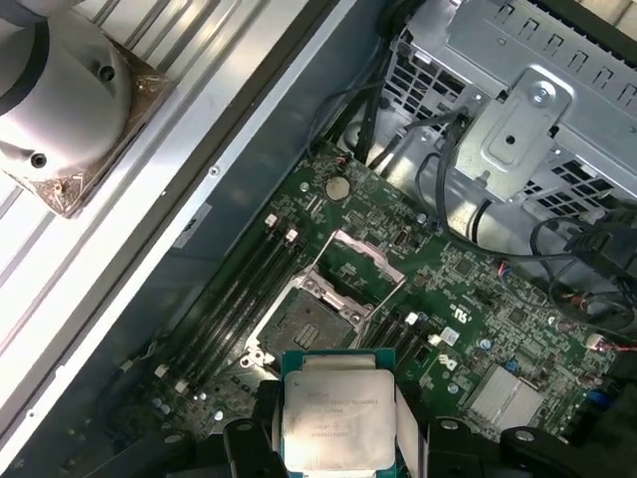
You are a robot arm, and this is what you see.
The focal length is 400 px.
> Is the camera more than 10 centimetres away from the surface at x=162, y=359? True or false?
true
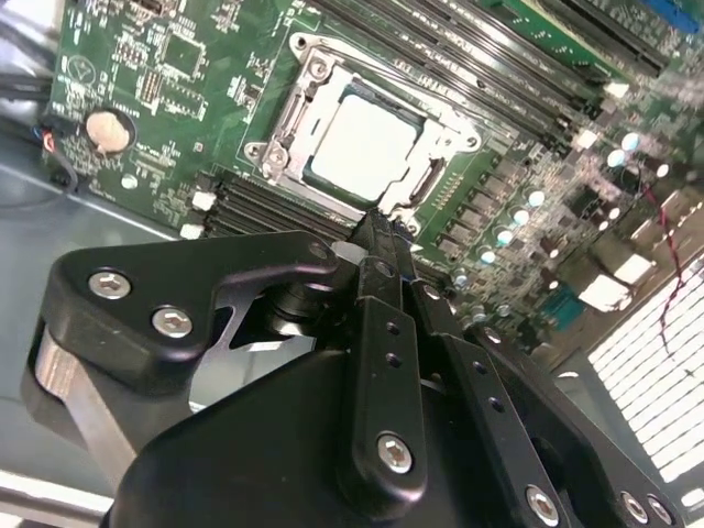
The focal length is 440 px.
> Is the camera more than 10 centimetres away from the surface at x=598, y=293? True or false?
true
